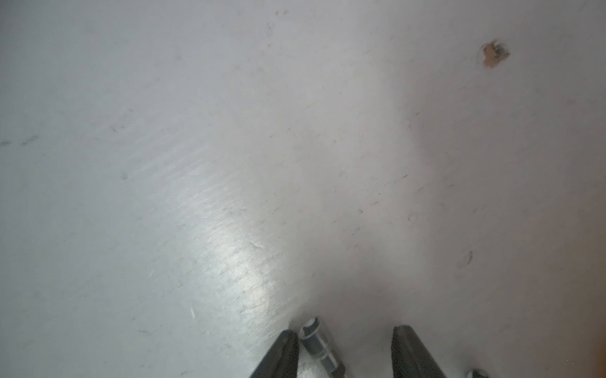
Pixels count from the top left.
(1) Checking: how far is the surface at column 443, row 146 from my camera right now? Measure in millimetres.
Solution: Close to 91 mm.
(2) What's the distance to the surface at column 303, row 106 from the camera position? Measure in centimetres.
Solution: Looks like 9.0 cm.
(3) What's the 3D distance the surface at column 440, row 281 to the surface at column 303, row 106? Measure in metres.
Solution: Around 0.084 m, point to point.
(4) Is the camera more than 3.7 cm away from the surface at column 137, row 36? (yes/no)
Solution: yes
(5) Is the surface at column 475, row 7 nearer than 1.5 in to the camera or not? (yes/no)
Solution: no
